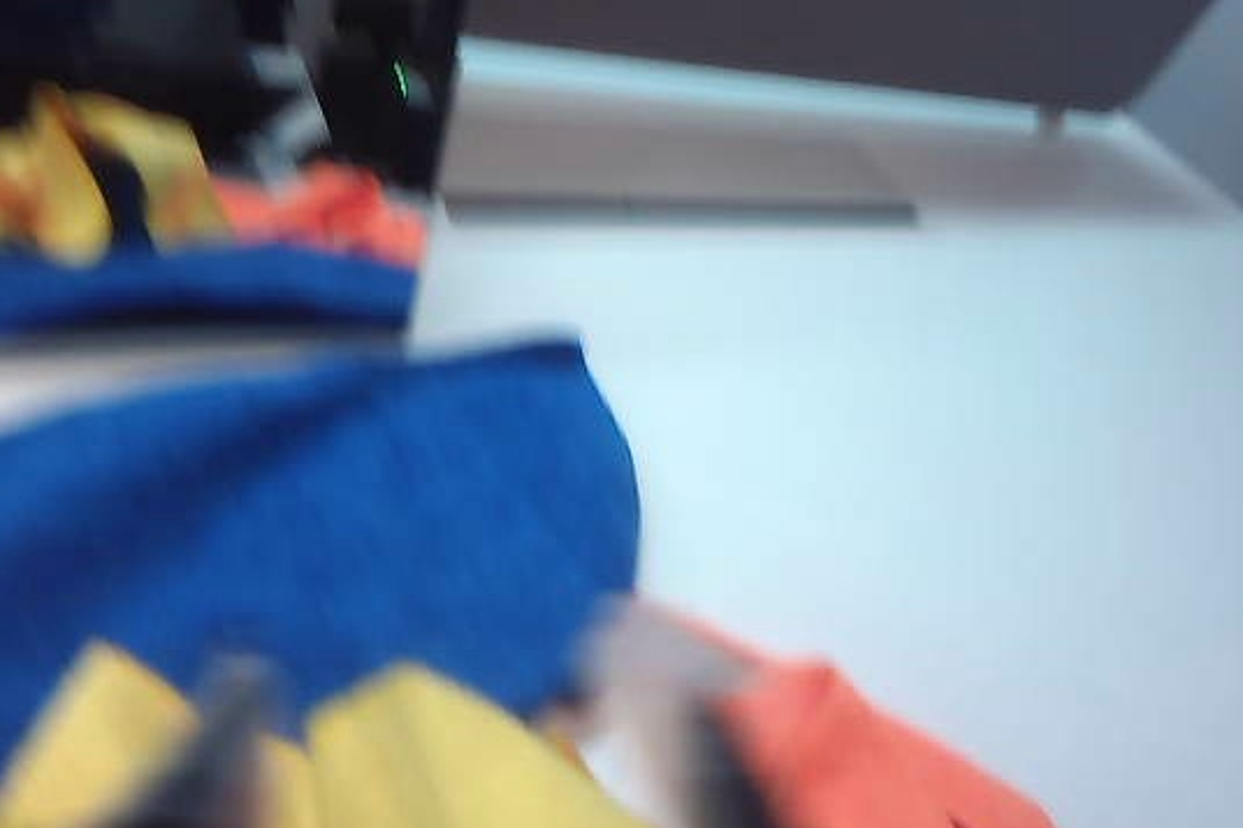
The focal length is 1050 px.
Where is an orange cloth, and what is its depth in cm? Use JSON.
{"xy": [332, 209], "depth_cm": 41.3}
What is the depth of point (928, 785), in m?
0.347
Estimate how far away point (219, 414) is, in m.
0.344
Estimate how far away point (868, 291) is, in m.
0.620
